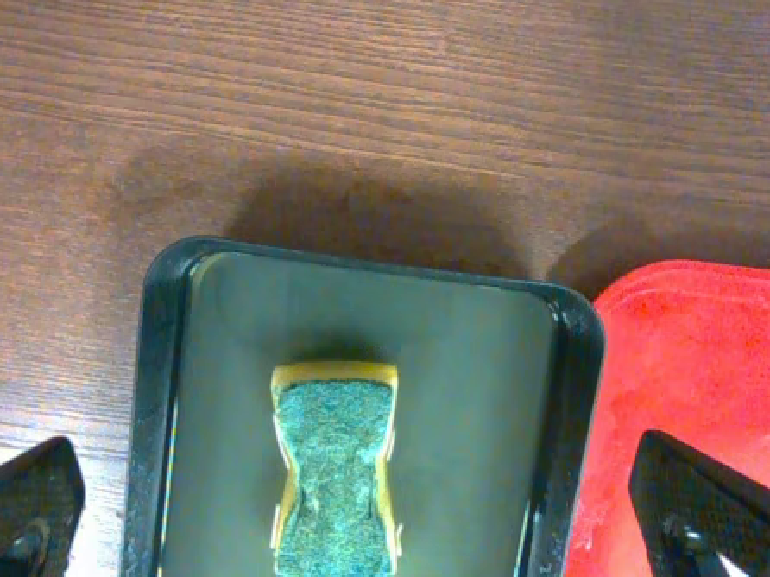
In the pointing direction, the distance still to close between the jaws and the red tray at <760, 355> is 15 cm.
In the pointing direction, the distance still to close between the jaws and the sponge at <334, 536> is 10 cm.
The alignment correction needed for the sponge at <334, 536> in the gripper's own frame is 1 cm left and 14 cm down.
Relative to the end effector, the red tray at <760, 355> falls on the right.
